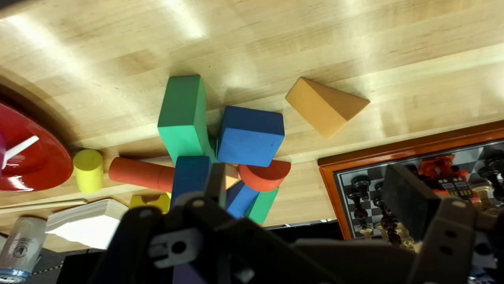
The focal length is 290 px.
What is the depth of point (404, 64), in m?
0.318
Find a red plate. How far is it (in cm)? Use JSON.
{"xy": [39, 169], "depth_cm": 44.5}
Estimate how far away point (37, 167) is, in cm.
44.5
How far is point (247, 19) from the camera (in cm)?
27.3
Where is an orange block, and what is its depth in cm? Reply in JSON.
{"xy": [324, 105], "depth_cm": 32.2}
